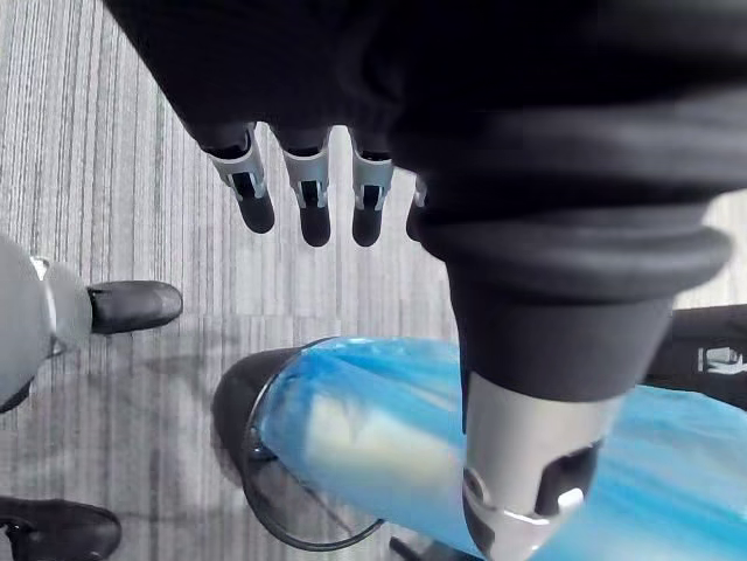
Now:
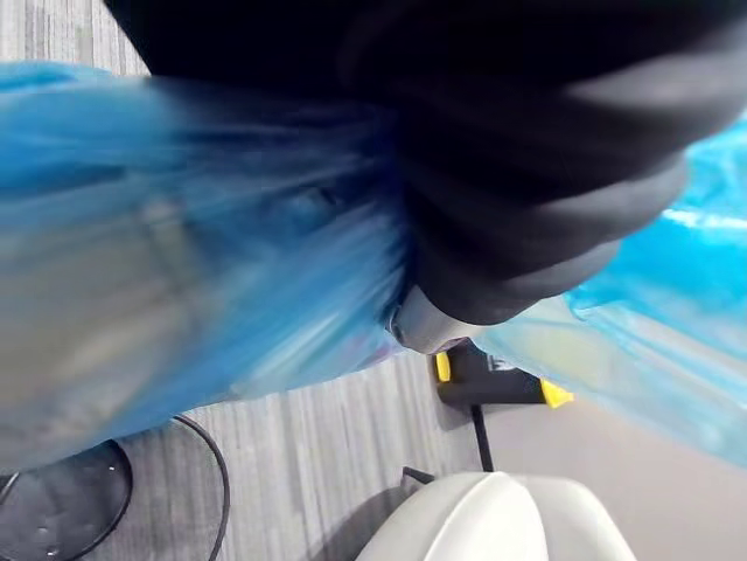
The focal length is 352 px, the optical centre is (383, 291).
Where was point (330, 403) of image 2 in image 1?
hidden
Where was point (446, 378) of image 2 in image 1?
hidden
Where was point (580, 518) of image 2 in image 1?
out of view
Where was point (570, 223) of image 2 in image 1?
moved
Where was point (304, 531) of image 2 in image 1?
hidden
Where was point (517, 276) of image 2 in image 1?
on the gripper
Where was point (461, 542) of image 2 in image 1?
out of view
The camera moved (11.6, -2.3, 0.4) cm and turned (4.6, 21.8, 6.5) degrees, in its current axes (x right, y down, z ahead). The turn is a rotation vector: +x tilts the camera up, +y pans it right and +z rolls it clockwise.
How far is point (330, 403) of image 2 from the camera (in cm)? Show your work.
Same point in image 1: hidden, so can't triangulate
Depth ~ 91.2 cm
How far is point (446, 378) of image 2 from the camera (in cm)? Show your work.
Same point in image 1: hidden, so can't triangulate
Depth ~ 139.1 cm
